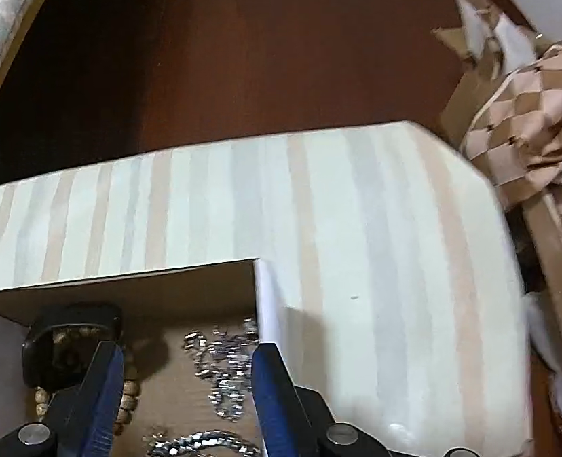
Looking through the camera, the spot at (22, 396) is about 8.6 inches away.
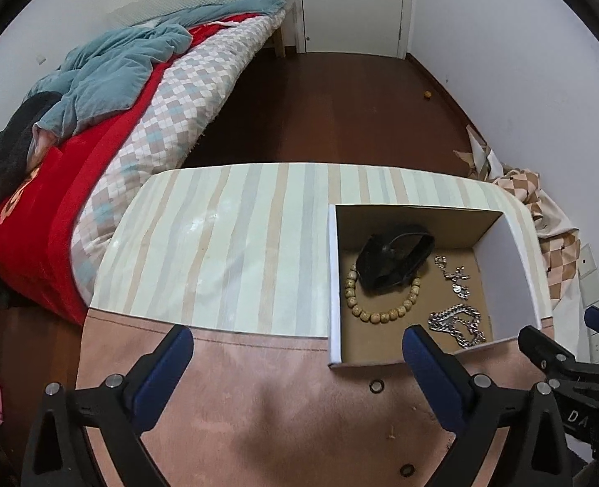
Looking through the camera, the spot at (348, 398) is about 7.4 inches away.
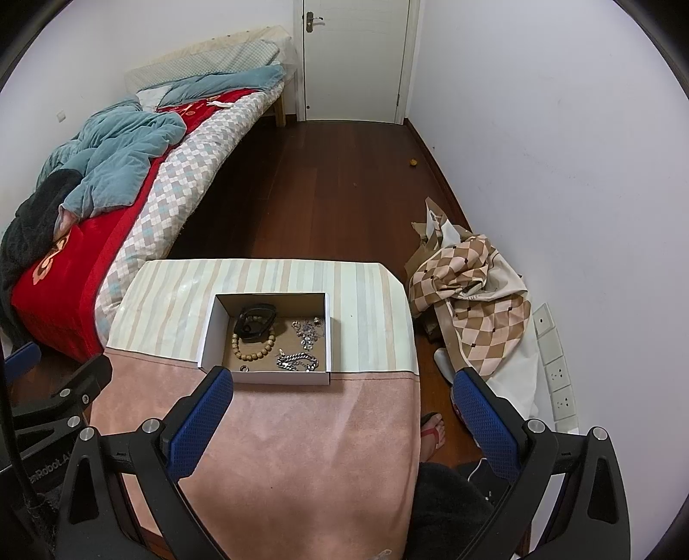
Looking through the camera, the spot at (313, 480) is about 11.9 inches away.
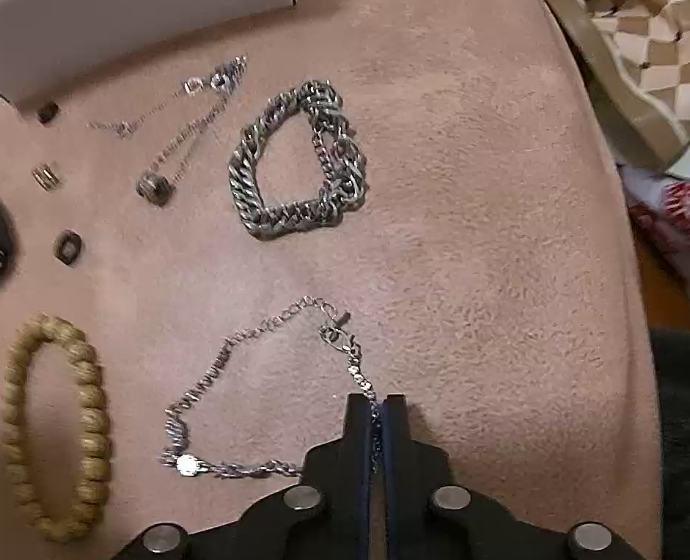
Looking through the camera, the spot at (94, 7) is about 6.4 inches away.
